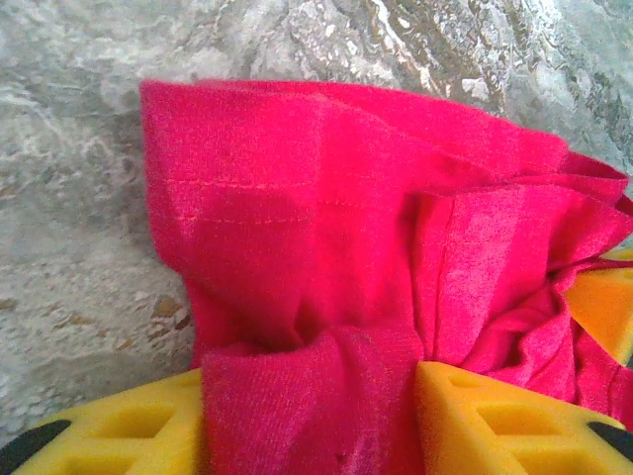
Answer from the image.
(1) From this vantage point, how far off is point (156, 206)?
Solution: 7.4 cm
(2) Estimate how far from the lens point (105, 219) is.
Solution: 7.8 cm
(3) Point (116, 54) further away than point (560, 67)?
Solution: no
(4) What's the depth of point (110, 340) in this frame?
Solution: 8.0 cm
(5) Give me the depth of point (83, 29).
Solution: 7.3 cm
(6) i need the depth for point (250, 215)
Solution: 7.6 cm
